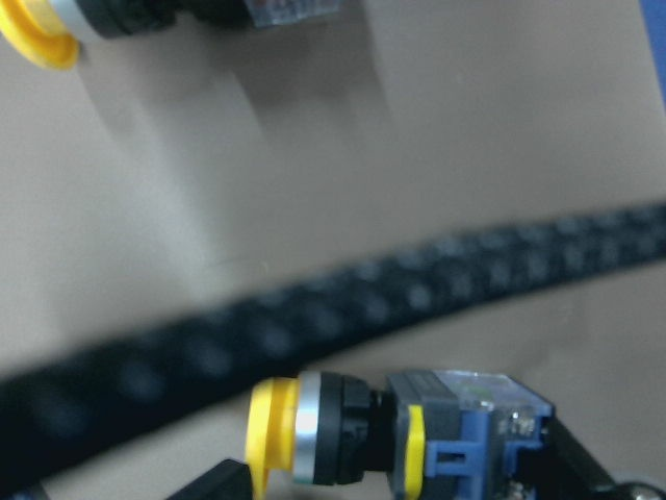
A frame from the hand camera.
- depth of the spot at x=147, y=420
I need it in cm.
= 14.8
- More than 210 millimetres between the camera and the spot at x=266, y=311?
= No.
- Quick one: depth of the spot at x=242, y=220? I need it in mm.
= 148
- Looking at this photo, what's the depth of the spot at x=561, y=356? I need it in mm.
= 158
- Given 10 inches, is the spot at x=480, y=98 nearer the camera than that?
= Yes.
